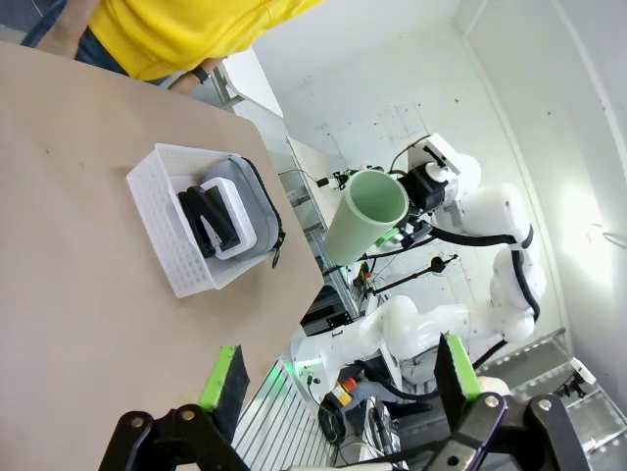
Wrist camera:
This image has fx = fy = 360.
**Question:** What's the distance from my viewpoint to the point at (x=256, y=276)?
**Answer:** 0.73 meters

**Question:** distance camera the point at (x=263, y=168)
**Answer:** 1.04 meters

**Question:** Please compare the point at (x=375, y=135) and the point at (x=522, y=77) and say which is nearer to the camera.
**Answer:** the point at (x=522, y=77)

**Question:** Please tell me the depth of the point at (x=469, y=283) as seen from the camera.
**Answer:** 3.36 meters

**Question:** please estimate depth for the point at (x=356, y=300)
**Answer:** 2.25 meters

